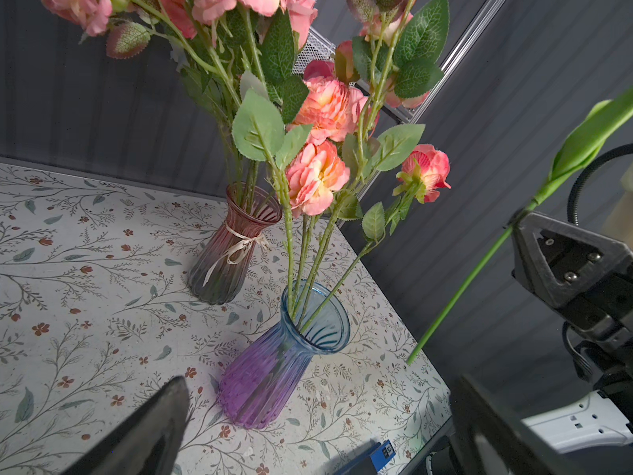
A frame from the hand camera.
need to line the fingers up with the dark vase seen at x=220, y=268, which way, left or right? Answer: I'm going with left.
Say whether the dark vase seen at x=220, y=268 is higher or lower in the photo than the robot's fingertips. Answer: In the photo, the dark vase seen at x=220, y=268 appears higher than the robot's fingertips.
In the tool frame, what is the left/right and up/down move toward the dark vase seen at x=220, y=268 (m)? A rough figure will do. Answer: Shift 0.17 metres left and 0.17 metres down.
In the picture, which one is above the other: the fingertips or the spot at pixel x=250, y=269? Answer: In the picture, the spot at pixel x=250, y=269 is above the fingertips.
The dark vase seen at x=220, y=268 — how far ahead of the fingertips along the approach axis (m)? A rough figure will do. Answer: 0.34 metres forward.
